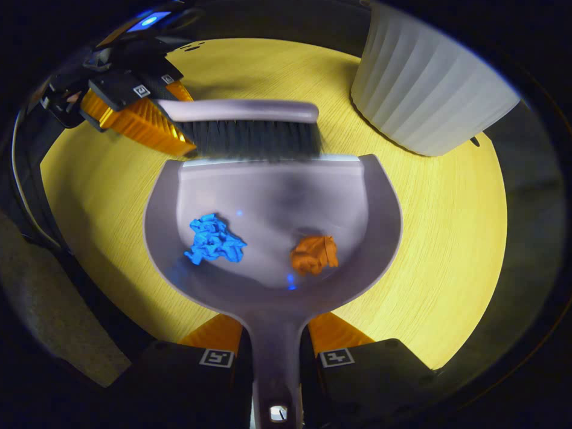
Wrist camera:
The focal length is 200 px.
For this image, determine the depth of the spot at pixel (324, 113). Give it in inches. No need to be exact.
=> 9 inches.
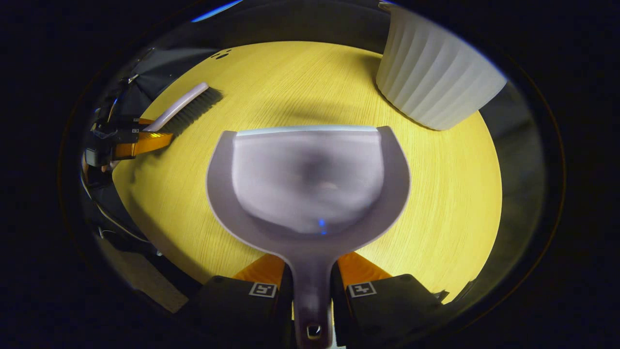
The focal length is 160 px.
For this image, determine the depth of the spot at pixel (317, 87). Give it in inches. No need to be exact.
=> 9 inches.
